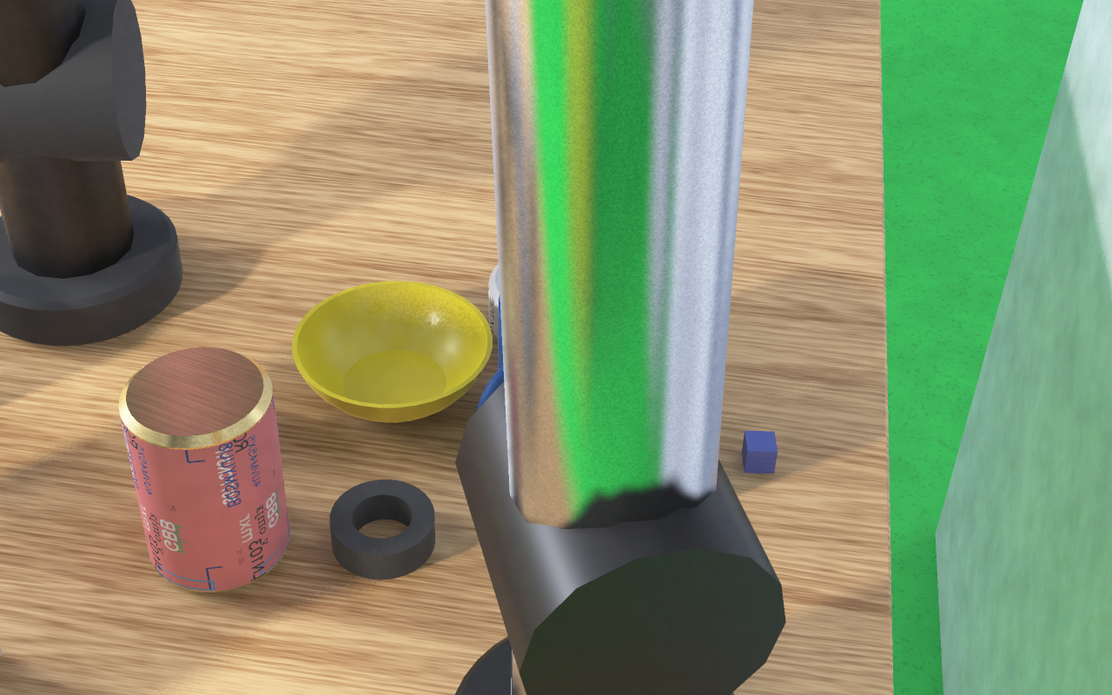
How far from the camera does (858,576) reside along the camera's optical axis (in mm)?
797

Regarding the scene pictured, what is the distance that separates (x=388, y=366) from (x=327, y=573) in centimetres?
16.6

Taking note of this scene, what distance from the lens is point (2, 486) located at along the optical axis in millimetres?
828

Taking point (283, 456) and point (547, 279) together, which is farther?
point (283, 456)

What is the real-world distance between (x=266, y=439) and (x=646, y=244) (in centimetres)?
33.4

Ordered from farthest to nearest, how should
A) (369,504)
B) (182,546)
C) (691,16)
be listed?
1. (369,504)
2. (182,546)
3. (691,16)

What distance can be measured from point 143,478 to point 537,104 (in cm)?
37.9

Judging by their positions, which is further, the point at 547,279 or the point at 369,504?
the point at 369,504

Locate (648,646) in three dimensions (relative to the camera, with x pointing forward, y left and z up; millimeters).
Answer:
(555, -34, -111)

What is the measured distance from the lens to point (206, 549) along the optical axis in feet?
2.456

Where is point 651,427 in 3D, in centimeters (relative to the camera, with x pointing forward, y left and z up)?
(50.6, -3.2, -2.7)

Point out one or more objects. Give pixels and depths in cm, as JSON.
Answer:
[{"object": "bowl", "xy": [392, 349], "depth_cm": 92.3}, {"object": "block", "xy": [759, 452], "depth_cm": 84.4}]

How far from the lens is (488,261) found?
1004 millimetres

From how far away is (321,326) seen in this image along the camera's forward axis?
904 mm

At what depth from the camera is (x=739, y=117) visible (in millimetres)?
453

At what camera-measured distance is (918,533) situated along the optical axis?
6.258ft

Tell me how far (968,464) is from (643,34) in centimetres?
142.2

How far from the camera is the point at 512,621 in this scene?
1.816ft
